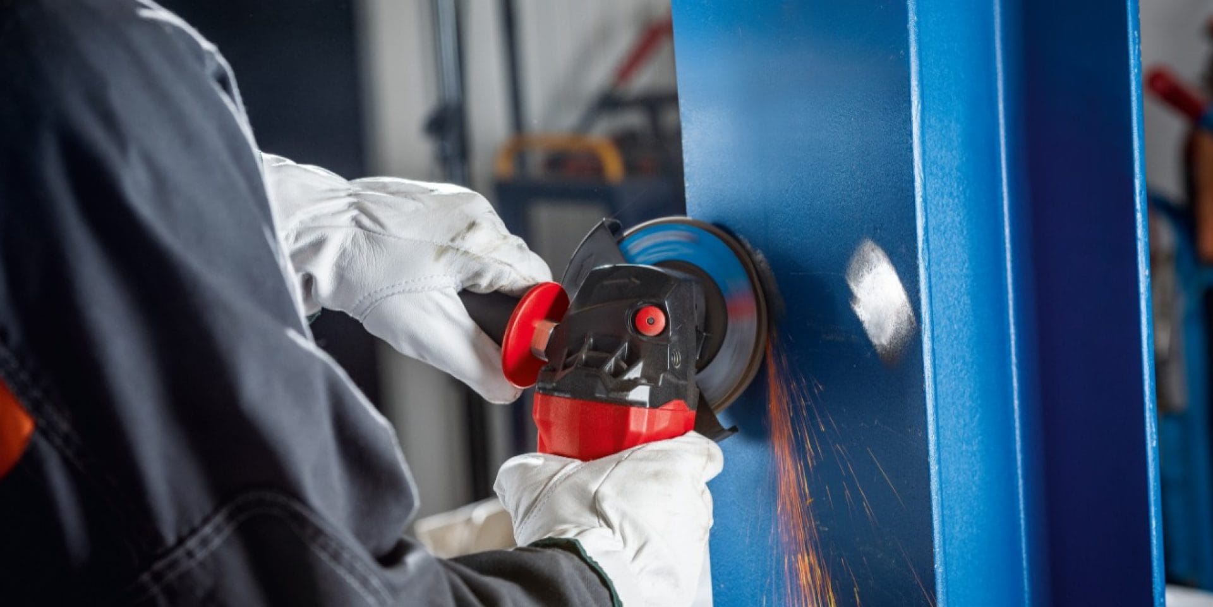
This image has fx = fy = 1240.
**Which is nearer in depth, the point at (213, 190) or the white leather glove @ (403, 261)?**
the point at (213, 190)

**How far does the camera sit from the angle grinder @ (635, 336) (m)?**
0.691 m

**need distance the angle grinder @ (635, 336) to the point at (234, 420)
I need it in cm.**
25.9 cm

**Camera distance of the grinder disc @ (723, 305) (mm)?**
767 mm

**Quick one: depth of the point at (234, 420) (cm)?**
49.2 cm

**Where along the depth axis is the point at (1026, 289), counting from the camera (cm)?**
71.9 cm

